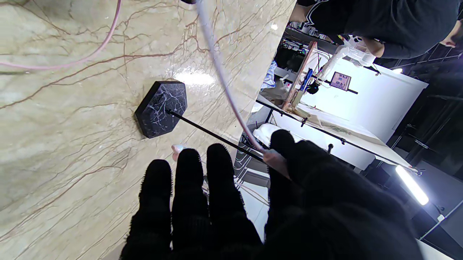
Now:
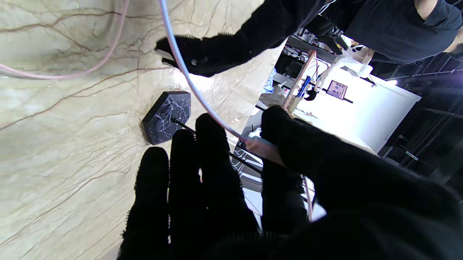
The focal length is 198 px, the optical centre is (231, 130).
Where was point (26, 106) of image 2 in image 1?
[3, 94]
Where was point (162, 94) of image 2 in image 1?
[154, 83]
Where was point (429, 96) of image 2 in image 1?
[436, 82]
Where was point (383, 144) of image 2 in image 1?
[392, 134]
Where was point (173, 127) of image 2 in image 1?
[169, 119]
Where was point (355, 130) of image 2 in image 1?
[361, 121]
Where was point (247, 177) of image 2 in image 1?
[253, 172]
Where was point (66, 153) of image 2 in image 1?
[54, 146]
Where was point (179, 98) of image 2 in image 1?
[173, 88]
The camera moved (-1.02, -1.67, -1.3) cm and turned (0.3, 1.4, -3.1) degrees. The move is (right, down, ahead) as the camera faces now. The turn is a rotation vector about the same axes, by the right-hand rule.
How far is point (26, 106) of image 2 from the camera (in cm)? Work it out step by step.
In image 1: (3, 94)
Lens distortion: too large to triangulate
Depth: about 15.2 cm
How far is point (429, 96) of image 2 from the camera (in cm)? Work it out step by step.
In image 1: (436, 82)
Lens distortion: too large to triangulate
Depth: about 299.0 cm
